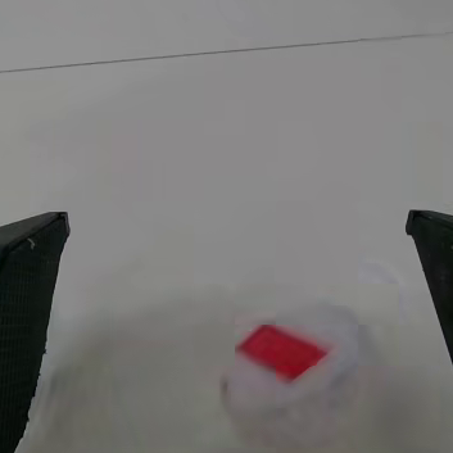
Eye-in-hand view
the red cap width, estimated: 1.1 cm.
the red cap longest dimension: 1.7 cm.
depth reading for the red cap: 13.0 cm.
